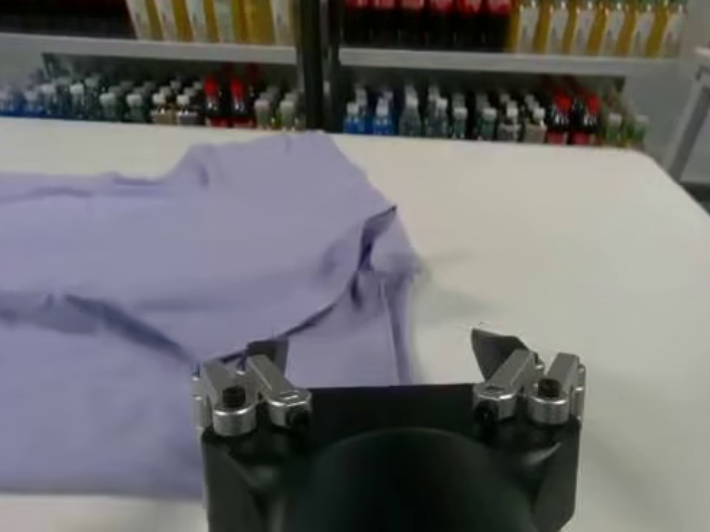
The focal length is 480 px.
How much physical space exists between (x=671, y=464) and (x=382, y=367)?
0.502 feet

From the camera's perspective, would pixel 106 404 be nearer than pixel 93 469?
No

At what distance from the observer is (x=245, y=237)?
1.260 feet

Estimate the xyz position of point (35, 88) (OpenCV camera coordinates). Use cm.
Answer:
(-89.9, -50.0, 142.7)

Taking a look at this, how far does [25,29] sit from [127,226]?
1.265 meters

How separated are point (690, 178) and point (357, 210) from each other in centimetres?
217.6

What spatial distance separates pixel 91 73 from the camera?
152.6cm

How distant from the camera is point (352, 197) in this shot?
43.8 cm

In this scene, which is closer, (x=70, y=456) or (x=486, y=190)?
(x=70, y=456)

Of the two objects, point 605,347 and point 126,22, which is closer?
point 605,347

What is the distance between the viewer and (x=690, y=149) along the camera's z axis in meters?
1.117

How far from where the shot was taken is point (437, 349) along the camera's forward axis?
0.284 meters

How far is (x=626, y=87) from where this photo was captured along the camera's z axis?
1398mm

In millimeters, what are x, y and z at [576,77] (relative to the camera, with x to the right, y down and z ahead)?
(679, -579, 1421)

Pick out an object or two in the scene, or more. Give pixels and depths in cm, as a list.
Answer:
- shirt [142,289]: 33.2 cm

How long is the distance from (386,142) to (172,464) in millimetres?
409

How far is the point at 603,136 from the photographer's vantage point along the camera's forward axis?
1.296m

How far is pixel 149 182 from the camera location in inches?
18.00
